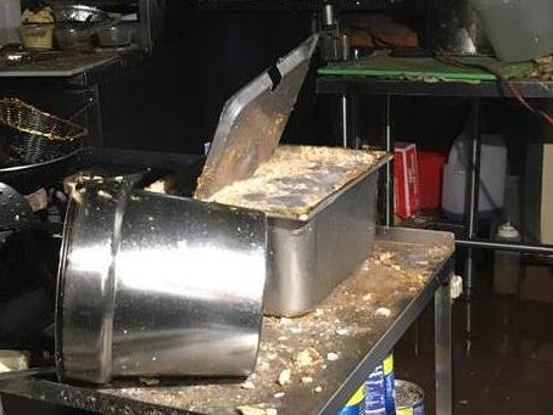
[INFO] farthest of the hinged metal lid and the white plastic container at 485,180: The white plastic container
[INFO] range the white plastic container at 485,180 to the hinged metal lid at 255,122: 2.0 metres
